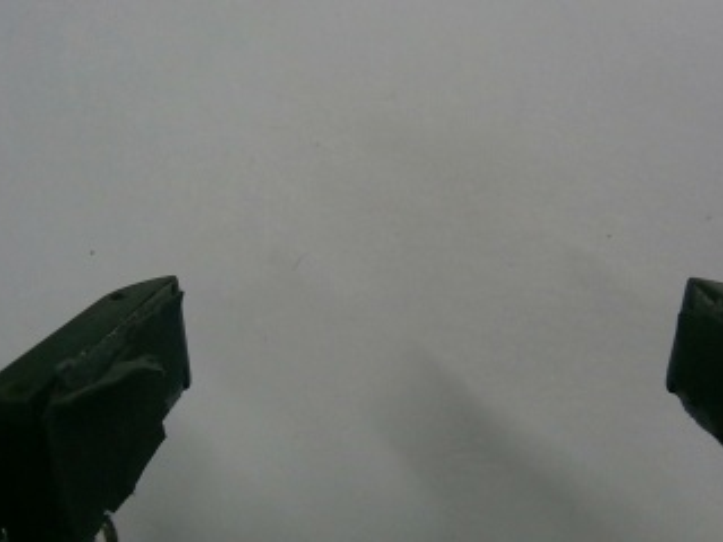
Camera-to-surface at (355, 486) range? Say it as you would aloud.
One hundred thirty-nine millimetres.
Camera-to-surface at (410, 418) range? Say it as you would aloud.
One hundred forty-six millimetres.
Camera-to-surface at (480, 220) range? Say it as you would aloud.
One hundred seventy-five millimetres.
